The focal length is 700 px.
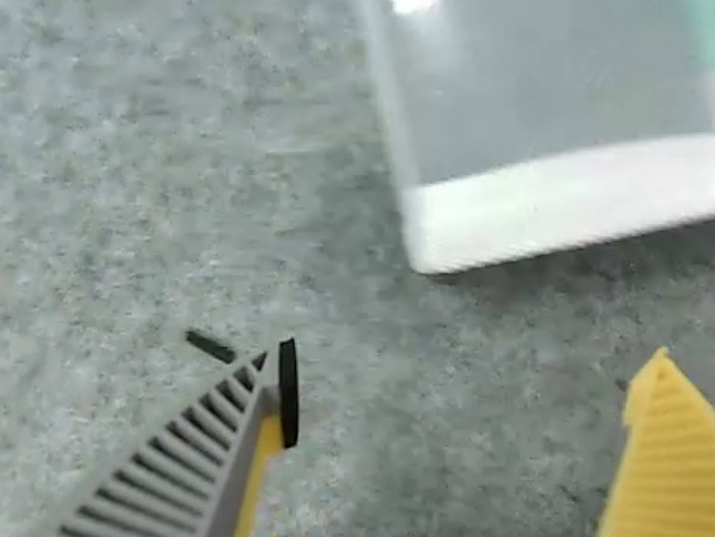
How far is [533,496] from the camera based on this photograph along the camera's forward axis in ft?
0.57

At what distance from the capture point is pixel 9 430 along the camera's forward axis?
160 mm

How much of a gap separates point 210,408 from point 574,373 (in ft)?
0.33

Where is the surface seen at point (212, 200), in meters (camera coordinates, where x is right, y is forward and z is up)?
(-0.034, 0.159, 0.016)

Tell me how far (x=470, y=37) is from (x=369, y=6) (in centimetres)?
2.5

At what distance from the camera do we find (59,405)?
16.0cm

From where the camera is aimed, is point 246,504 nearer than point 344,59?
Yes

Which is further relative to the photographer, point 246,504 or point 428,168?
point 428,168

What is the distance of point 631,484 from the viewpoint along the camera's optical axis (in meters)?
0.10

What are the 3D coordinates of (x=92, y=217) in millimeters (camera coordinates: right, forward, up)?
(-61, 157, 12)

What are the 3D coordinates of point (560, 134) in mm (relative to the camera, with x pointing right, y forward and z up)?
(48, 167, 32)

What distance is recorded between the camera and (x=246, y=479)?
103mm

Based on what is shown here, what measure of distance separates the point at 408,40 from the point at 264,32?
33 millimetres

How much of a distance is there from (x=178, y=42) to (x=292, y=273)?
2.32 inches

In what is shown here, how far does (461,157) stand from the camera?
165 millimetres

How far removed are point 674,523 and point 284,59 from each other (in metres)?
0.12

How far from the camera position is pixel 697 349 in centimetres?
17.7

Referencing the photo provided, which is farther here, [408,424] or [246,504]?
[408,424]

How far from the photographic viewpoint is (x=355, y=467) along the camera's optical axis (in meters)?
0.17

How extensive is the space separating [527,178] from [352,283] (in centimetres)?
4.7

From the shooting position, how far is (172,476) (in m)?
0.09
